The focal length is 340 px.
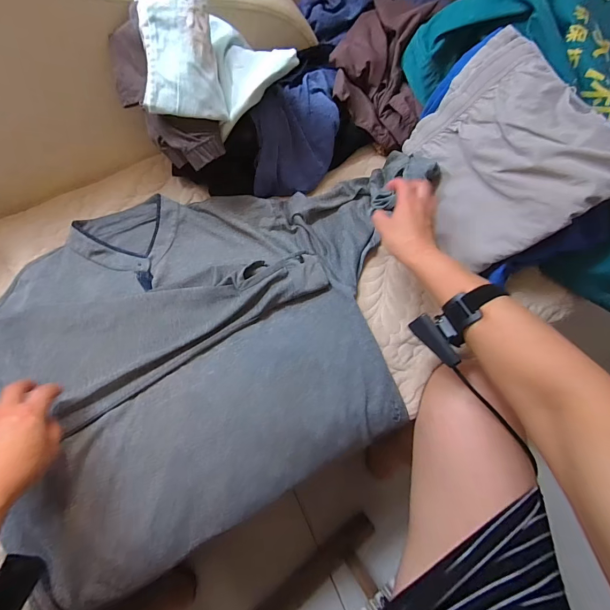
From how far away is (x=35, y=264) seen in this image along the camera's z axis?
490 millimetres

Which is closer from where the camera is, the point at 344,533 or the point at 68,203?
the point at 68,203

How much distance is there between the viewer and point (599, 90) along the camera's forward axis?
503 mm

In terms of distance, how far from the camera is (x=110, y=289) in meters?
0.497

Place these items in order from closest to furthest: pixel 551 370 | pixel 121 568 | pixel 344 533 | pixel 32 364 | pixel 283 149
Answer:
pixel 551 370 < pixel 121 568 < pixel 32 364 < pixel 283 149 < pixel 344 533

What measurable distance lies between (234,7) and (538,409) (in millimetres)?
672

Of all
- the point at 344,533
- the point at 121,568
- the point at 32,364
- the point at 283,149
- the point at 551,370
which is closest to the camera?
the point at 551,370

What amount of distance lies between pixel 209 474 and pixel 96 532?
0.144m

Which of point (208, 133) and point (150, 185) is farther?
point (150, 185)

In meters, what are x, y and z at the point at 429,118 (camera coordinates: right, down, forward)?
(0.203, -0.310, 0.562)

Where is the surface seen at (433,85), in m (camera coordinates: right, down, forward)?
(0.217, -0.378, 0.582)

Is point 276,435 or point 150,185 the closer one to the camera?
point 276,435

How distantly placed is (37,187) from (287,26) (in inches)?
20.35

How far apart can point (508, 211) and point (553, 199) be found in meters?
0.052

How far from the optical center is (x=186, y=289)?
1.628ft

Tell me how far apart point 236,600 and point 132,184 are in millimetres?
989

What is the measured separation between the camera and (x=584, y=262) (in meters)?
0.545

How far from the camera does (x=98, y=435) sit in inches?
16.92

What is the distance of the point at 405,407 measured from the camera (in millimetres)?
496

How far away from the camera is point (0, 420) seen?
0.340 metres

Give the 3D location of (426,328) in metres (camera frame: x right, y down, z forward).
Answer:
(0.146, 0.027, 0.425)

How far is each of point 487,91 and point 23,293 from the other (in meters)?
0.742

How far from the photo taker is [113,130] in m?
0.552
